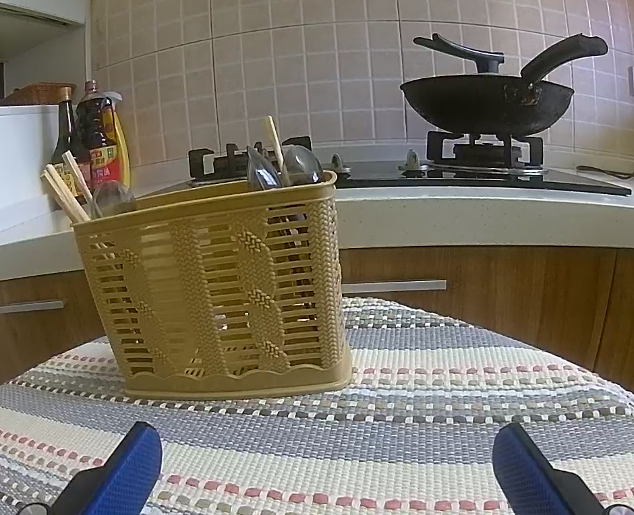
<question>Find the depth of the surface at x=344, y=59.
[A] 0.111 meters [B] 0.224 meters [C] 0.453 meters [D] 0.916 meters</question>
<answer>D</answer>
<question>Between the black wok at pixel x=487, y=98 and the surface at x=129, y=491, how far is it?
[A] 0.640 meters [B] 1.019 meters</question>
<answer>A</answer>
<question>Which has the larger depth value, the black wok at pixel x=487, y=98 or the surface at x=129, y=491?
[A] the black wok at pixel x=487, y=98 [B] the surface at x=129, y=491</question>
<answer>A</answer>
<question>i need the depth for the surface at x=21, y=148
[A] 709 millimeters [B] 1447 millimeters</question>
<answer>A</answer>
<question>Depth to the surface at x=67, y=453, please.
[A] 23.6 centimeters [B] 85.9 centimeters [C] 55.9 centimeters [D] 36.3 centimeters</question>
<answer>A</answer>
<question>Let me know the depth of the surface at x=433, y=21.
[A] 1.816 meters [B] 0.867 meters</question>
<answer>B</answer>
